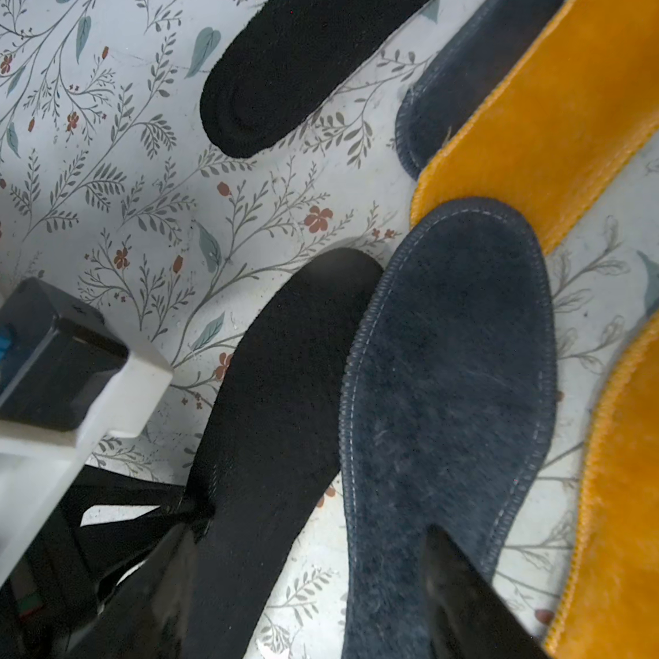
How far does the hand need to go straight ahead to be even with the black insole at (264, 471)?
Around 0.080 metres to go.

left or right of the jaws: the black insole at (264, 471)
Should be left.

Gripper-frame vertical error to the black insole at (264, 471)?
Go 0.058 metres down.

